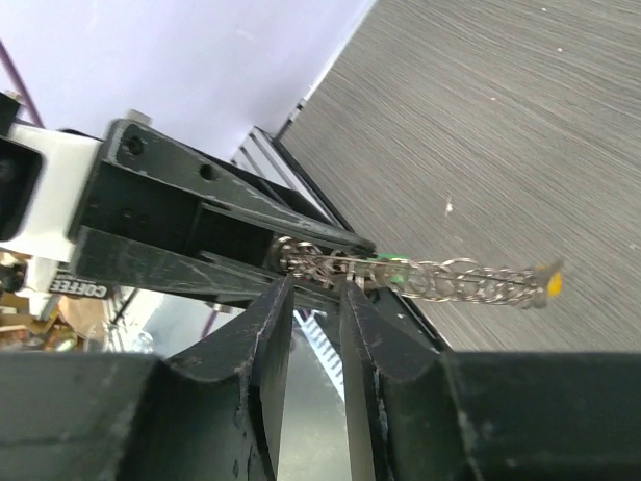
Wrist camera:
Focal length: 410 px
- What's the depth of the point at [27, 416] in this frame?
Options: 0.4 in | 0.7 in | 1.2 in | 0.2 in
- 1.2 in
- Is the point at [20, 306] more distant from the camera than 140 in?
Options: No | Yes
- No
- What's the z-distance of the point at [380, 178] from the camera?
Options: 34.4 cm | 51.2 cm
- 51.2 cm
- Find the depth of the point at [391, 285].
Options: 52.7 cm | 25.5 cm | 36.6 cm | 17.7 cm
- 17.7 cm
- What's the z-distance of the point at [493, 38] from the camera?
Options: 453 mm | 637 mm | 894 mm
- 453 mm
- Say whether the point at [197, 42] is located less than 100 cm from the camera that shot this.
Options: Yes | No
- Yes
